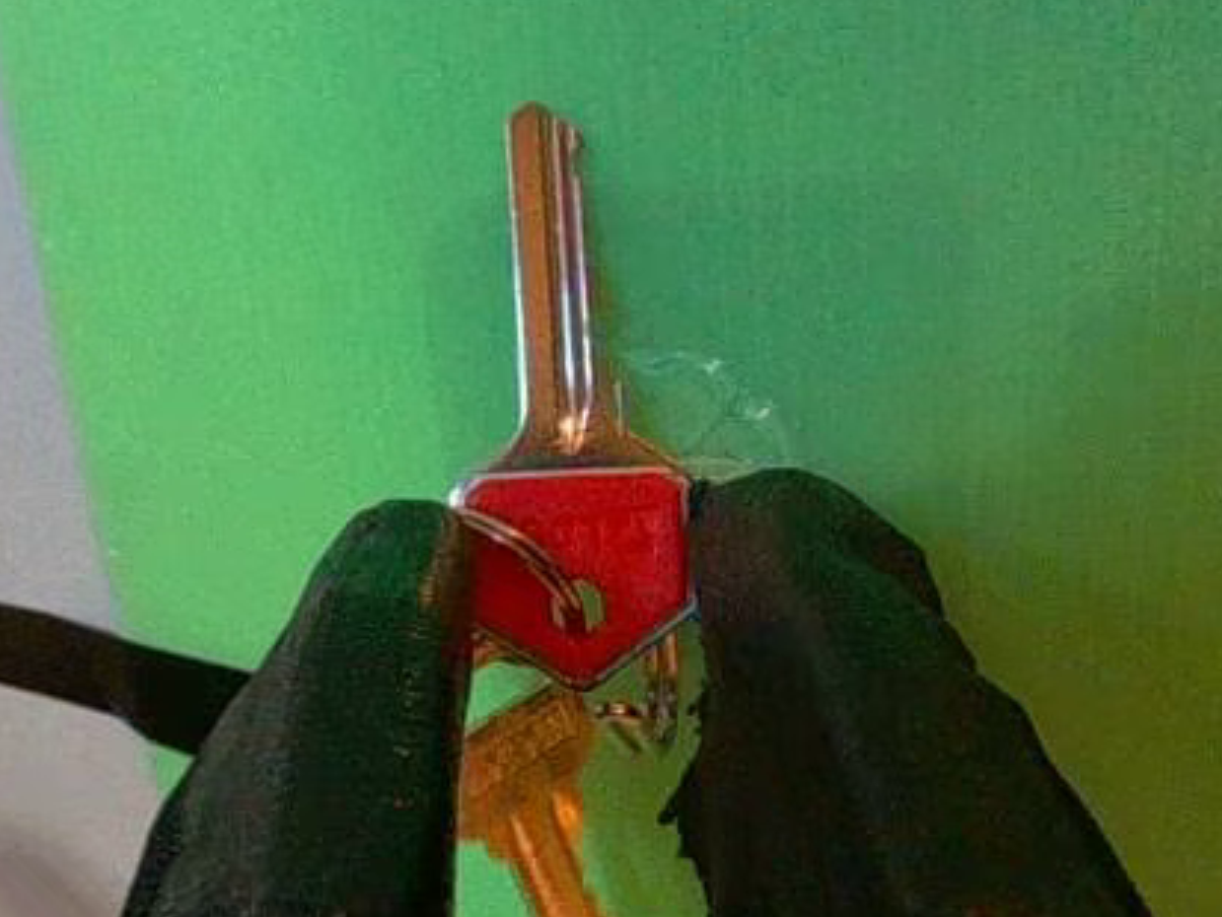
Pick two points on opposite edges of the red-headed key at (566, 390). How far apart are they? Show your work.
Physical span ≈ 5.1 cm
Endpoints: (559, 119), (575, 686)
Span in the image = √((575 - 559)² + (686 - 119)²) = 567 px
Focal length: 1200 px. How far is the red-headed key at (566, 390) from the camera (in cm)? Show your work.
Depth = focal length × physical span / span in the image = 1200 × 5.1 / 567 = 10.8 cm
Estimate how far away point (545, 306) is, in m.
0.111
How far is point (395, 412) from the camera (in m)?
0.124
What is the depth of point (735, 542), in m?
0.096
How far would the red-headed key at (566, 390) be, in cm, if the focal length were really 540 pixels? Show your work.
Depth = focal length × physical span / span in the image = 540 × 5.1 / 567 = 4.9 cm
